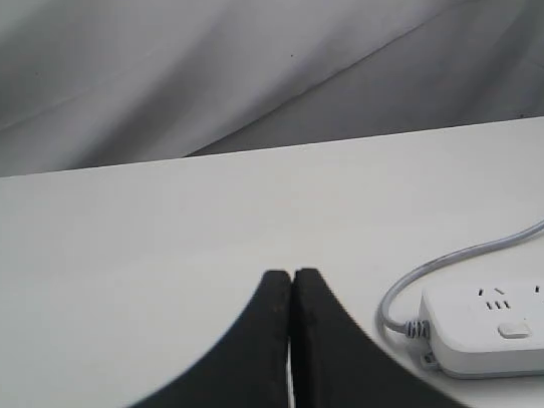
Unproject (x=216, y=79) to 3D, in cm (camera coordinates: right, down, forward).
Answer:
(-10.4, -23.3, 92.5)

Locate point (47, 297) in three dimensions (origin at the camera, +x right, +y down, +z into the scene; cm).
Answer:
(-20.2, 8.4, 46.0)

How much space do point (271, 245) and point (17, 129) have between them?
63.2cm

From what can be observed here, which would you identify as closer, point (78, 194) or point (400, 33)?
point (78, 194)

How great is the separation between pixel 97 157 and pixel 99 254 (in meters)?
0.485

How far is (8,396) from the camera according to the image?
364mm

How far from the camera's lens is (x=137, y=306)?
1.435 ft

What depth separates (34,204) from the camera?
625mm

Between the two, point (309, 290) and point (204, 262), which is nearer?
point (309, 290)

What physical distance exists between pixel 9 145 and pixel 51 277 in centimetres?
53.4

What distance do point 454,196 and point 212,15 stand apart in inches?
21.55

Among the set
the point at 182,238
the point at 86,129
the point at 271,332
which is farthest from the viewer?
the point at 86,129

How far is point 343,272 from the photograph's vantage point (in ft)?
1.475

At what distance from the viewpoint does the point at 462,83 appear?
1036 mm

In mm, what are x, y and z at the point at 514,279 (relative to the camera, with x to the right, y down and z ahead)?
(207, 64, 419)

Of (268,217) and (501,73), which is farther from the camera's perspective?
(501,73)

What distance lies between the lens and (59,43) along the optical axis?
0.842 meters

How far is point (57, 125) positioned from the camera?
91.2 centimetres

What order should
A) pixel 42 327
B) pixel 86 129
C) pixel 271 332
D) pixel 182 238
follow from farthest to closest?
pixel 86 129 → pixel 182 238 → pixel 42 327 → pixel 271 332

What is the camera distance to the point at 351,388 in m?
0.068

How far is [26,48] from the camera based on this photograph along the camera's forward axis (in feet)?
2.743

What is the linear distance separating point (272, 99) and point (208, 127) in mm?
138

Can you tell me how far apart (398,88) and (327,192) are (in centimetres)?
52.0
